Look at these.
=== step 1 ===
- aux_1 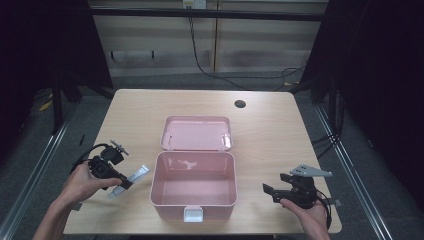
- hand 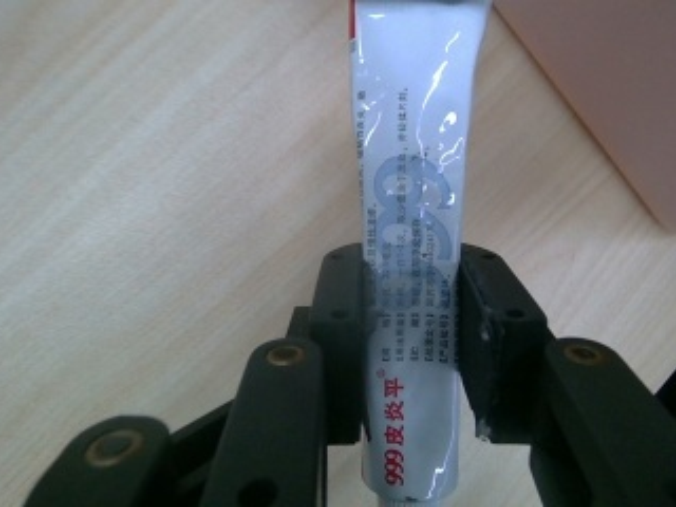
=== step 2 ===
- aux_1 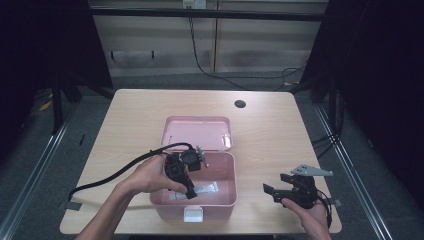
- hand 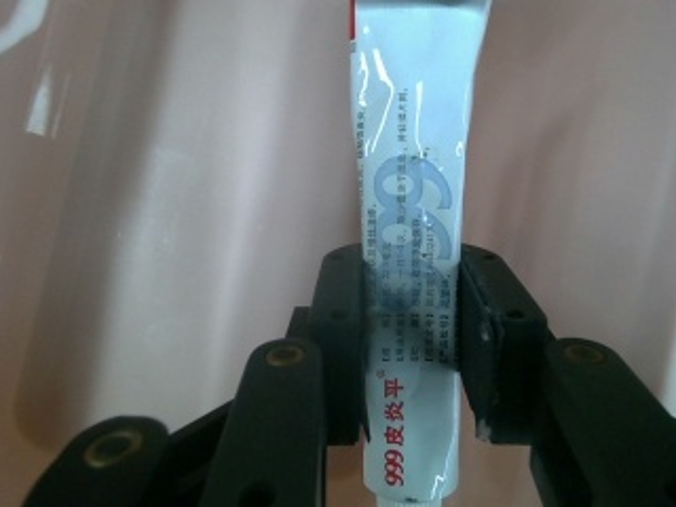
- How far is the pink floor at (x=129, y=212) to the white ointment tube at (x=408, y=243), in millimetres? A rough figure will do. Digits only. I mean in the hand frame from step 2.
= 127
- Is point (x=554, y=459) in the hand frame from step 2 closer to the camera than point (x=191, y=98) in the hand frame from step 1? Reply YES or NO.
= YES
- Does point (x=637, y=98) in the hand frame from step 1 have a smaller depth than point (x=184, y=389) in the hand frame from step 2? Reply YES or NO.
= YES
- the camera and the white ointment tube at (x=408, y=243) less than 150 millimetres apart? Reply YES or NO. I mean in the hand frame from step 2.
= YES
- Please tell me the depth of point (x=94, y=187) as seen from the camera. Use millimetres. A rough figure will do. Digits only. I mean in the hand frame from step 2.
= 175
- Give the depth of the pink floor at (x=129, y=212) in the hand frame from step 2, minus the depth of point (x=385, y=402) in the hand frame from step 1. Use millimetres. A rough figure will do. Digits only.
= 83
